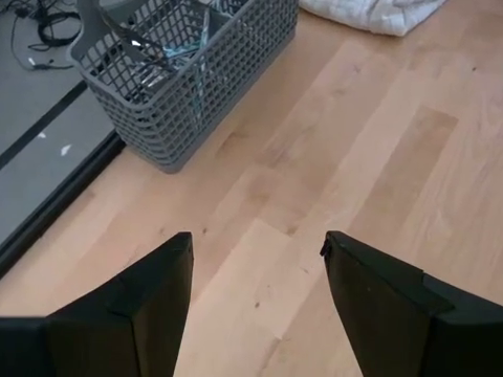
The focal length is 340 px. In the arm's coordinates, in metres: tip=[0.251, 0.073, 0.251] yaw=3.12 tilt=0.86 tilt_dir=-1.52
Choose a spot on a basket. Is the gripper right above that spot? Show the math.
Basket: pixel (167, 119)
Where the gripper would land: (258, 338)
Offset right in the image: about -0.086 m
Offset up in the image: about 0.200 m
Image right, in the arm's axes = (cos(yaw), sin(yaw)) = (cos(3.12), sin(3.12)) = (-1.000, 0.022)
Image up, in the arm's axes = (-sin(yaw), cos(yaw)) = (-0.022, -1.000)
Move = offset right * image right + offset up * image up = -0.086 * (-1.000, 0.022) + 0.200 * (-0.022, -1.000) = (0.082, -0.202) m
New position = tip + move = (0.251, 0.073) + (0.082, -0.202) = (0.333, -0.129) m
Distance to move = sqrt(0.082^2 + (-0.202)^2) = 0.218 m
Lined up (within 0.02 m)? 0.218 >= 0.02, so no
